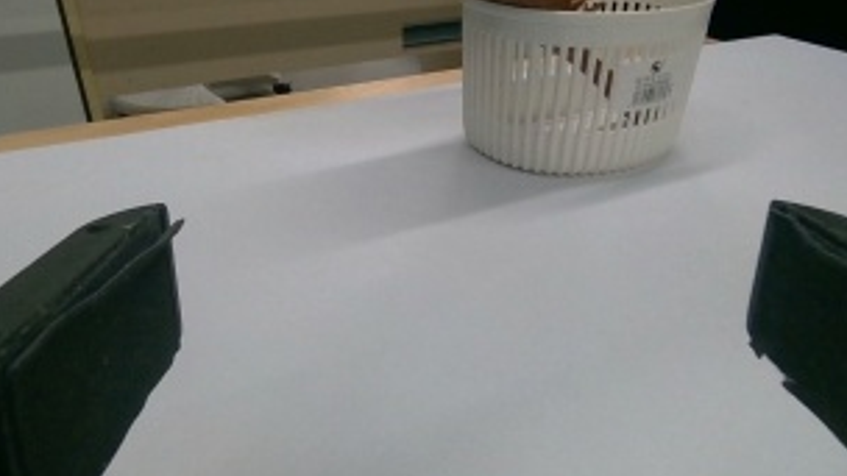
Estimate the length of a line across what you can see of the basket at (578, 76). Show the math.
Real span ≈ 14.2 cm
Edges: (464, 9), (692, 72)
Span in pixels = √((692 - 464)² + (72 - 9)²) = 237 px
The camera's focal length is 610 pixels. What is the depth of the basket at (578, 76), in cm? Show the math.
Distance from the camera = focal length · real span / span in pixels = 610 · 14.2 / 237 = 36.5 cm
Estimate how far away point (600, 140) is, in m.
0.358
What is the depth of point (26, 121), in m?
1.304
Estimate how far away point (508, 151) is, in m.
0.377
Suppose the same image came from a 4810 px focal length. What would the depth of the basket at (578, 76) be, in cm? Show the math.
Distance from the camera = focal length · real span / span in pixels = 4810 · 14.2 / 237 = 288.2 cm
